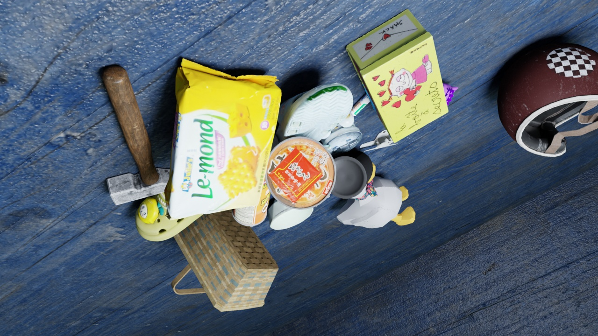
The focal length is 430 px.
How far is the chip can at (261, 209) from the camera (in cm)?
83.8
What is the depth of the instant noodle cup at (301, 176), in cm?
77.7
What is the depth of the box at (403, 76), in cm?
74.6
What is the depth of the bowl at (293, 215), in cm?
108.8
